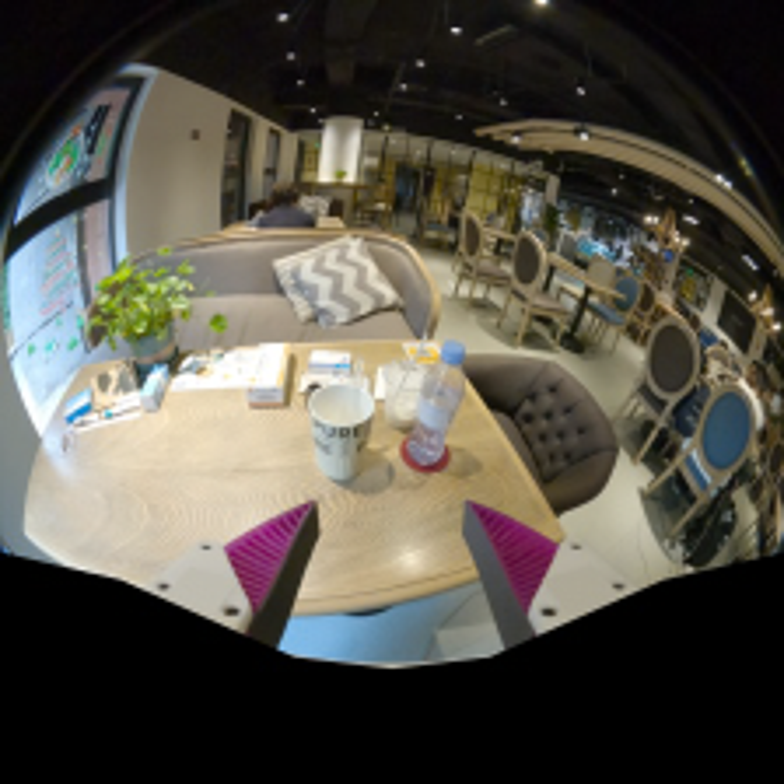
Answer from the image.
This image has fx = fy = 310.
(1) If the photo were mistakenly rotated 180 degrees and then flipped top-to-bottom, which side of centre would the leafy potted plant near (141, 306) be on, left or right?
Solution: right
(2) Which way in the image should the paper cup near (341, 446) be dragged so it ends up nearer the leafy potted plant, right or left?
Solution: left
